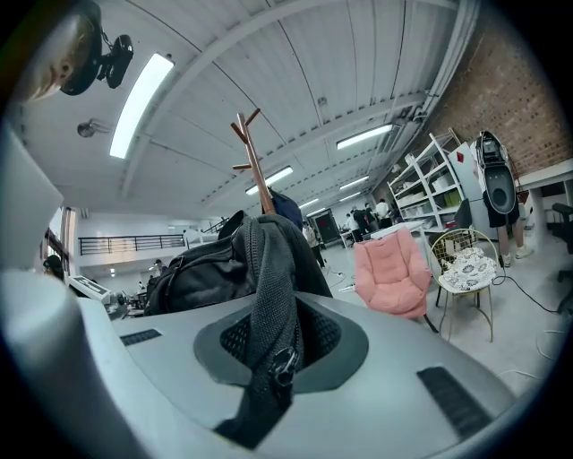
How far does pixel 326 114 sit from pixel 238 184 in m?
2.27

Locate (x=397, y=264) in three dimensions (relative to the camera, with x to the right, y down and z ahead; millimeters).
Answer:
(1132, 373, 1130)

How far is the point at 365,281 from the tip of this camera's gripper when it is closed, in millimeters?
1315

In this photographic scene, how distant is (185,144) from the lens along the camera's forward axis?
1.56 metres

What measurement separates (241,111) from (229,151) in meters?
0.78

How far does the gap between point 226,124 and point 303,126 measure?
1320 mm

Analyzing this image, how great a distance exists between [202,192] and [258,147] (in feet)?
5.83

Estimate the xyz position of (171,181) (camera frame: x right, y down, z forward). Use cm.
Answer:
(-226.4, -90.1, 210.8)

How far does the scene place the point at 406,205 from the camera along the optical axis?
3537 millimetres

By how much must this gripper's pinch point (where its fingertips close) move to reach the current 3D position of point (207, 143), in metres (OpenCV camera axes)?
(-1.229, -1.351, 1.625)

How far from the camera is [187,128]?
1329 millimetres

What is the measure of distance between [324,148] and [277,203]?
125.51 inches

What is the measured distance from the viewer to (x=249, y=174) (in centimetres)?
279.0

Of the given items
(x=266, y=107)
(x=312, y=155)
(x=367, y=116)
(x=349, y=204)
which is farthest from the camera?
(x=349, y=204)

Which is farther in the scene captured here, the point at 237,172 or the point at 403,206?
the point at 403,206

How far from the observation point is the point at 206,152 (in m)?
1.90

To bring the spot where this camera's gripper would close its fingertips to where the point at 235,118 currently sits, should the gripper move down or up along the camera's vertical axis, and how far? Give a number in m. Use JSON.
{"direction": "up", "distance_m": 1.563}

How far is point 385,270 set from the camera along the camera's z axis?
1.20 meters

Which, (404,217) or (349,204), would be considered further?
(349,204)

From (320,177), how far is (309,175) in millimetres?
572

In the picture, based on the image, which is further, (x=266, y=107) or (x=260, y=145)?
(x=260, y=145)

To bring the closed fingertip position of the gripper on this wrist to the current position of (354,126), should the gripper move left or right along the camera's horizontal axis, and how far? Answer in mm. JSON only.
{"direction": "right", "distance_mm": 1401}

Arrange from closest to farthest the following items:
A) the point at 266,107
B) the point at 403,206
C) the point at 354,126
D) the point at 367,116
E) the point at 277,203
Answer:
the point at 277,203, the point at 266,107, the point at 367,116, the point at 354,126, the point at 403,206

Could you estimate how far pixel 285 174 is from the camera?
2823mm

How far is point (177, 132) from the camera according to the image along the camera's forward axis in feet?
4.28

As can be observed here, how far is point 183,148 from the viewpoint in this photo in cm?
159.9

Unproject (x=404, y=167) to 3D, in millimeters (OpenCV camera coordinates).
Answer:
(3651, -1876, 3227)
